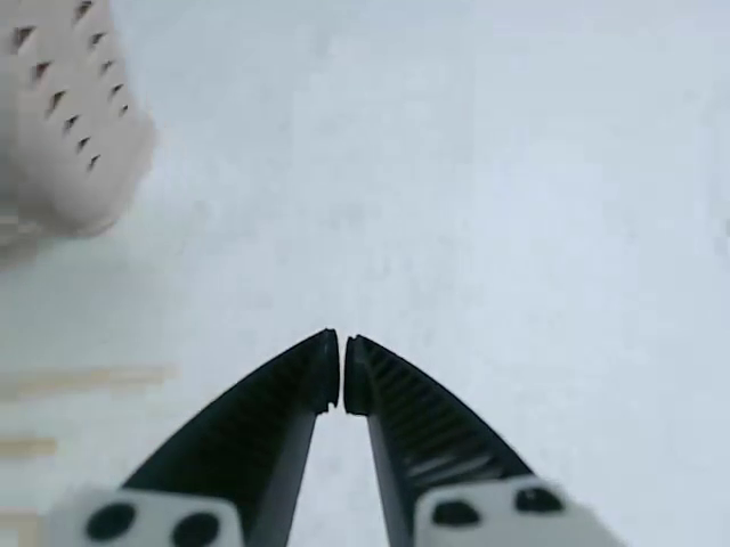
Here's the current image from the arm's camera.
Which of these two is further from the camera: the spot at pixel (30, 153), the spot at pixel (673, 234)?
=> the spot at pixel (673, 234)
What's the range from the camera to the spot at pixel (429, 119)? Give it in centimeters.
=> 31.4 cm
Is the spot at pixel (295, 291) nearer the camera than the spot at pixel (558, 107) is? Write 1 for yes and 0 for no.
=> 1
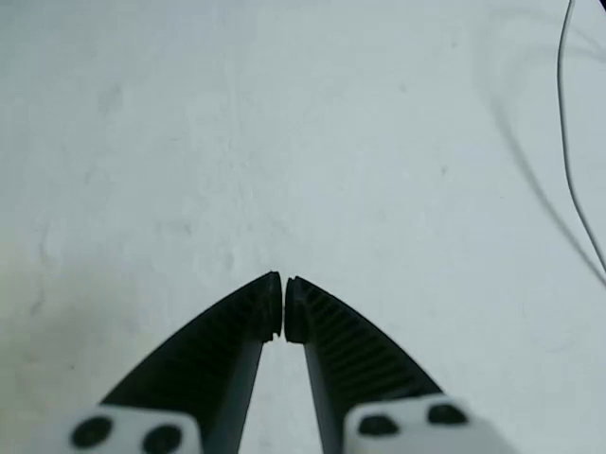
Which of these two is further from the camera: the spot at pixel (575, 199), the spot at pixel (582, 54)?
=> the spot at pixel (582, 54)
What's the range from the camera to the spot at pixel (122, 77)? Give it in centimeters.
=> 30.5 cm
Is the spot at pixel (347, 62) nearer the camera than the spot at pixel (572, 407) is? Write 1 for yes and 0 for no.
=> 0
